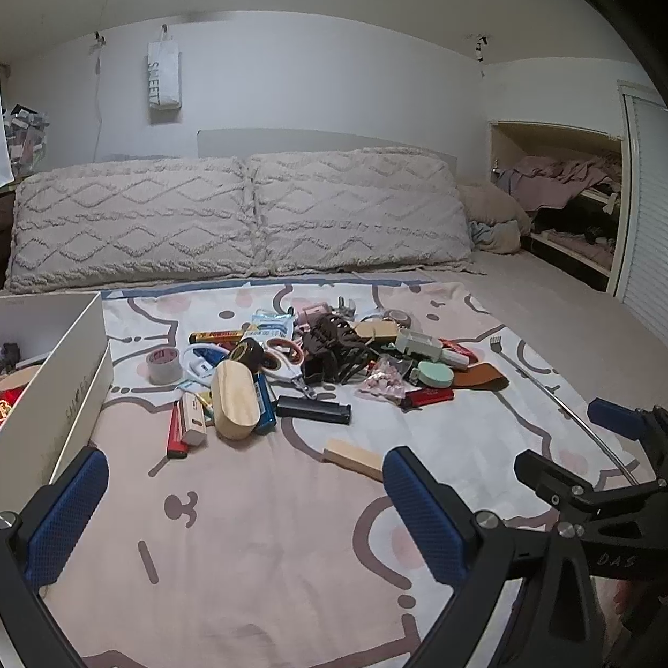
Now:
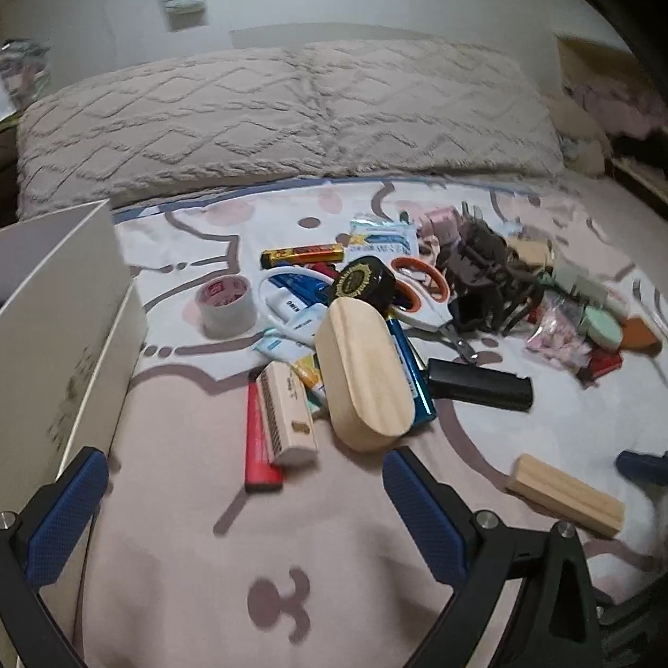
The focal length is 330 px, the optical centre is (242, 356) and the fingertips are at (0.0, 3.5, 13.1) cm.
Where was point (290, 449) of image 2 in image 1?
[189, 430]
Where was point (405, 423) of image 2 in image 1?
[252, 421]
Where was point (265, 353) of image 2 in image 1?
[183, 389]
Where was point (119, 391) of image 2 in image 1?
[95, 411]
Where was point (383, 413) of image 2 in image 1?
[239, 415]
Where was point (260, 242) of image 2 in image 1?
[191, 326]
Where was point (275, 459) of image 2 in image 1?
[182, 438]
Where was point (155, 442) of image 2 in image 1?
[117, 435]
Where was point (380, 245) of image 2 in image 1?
[265, 331]
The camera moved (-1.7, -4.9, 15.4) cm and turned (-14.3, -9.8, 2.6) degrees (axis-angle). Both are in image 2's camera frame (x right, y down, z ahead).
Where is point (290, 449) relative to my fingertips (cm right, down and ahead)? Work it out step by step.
Same point in image 1: (189, 430)
Lens distortion: small
With the camera's turn undone = (189, 430) rotated by (14.3, 9.8, -2.6) degrees = (248, 347)
Parallax in y = 347 - 449 = -102 px
Pixels from centre = 347 - 356 = -9 px
Depth = (focal length · move down - pixels from centre · move ahead) / parallax = (330 · (-4.9) - (-9) · 15.4) / (-102) = (-1617 - (-138.6)) / (-102) = -1478.4 / (-102) = 14.5 cm
Right of the camera = (x - centre x) · depth / focal length = (290 - 242) · 14.5 / 330 = 2.1 cm
Down from the camera = (y - centre y) · depth / focal length = (449 - 356) · 14.5 / 330 = 4.1 cm
Offset = (right, down, depth) - fingertips = (2.1, 4.1, 14.5) - (0.0, 3.5, 13.1) = (2.1, 0.6, 1.4) cm
If I closed now, would that point be between the fingertips? maybe
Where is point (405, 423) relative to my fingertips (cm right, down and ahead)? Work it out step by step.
Same point in image 1: (252, 421)
Lens distortion: too large to triangulate
Depth ≈ 14.2 cm
Right of the camera ≈ 7.8 cm
Down from the camera ≈ 3.2 cm
Offset = (right, down, depth) - fingertips = (7.8, 3.2, 14.2) - (0.0, 3.5, 13.1) = (7.8, -0.3, 1.1) cm
If I closed now, would that point be between the fingertips? no
